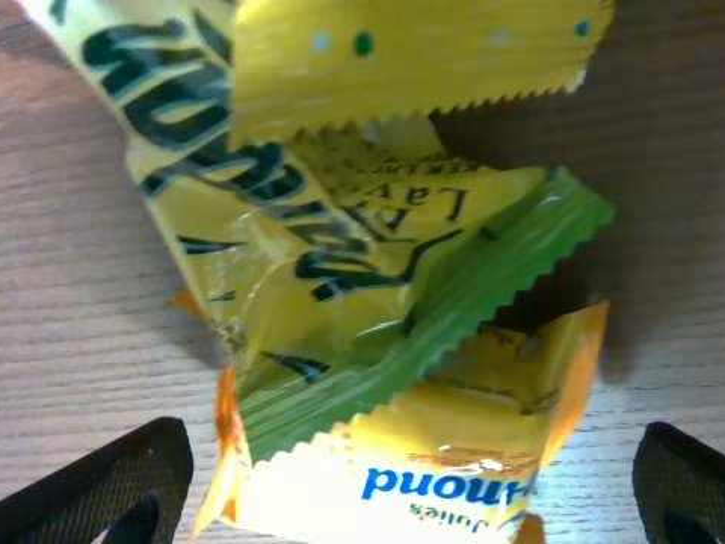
more distant of the surface at 497,228 / the surface at 610,330 ... surface at 610,330
more distant of the surface at 662,138 / the surface at 6,170 ... surface at 6,170
more distant of the surface at 76,247 / the surface at 484,299 ... surface at 76,247
depth at the surface at 23,85 (m) ... 0.097
